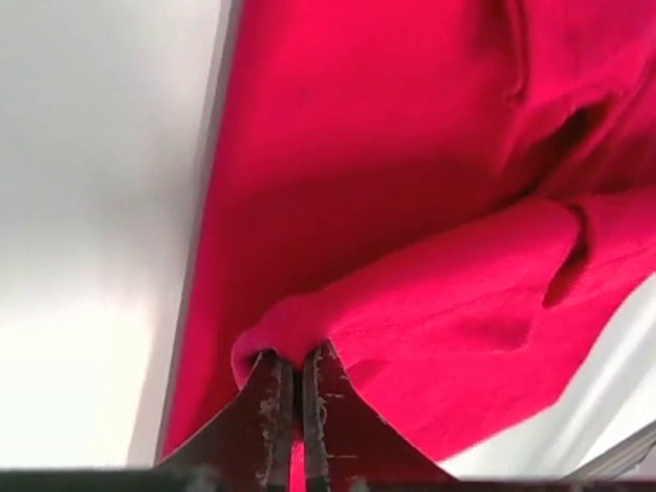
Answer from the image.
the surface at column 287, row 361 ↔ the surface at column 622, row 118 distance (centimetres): 14.0
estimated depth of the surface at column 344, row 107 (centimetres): 15.1
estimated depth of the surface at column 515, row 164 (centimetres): 20.0
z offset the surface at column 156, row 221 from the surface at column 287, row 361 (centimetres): 2.4
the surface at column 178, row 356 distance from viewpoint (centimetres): 17.6
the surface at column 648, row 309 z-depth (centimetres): 44.8
